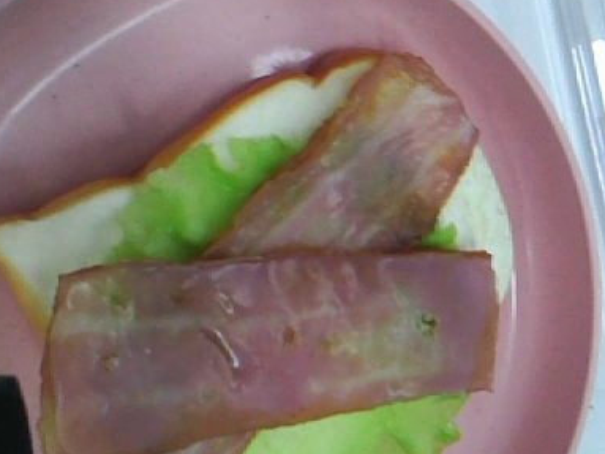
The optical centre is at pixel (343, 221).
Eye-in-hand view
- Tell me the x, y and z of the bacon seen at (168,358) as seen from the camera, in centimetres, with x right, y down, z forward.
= -4.0, 3.1, 17.9
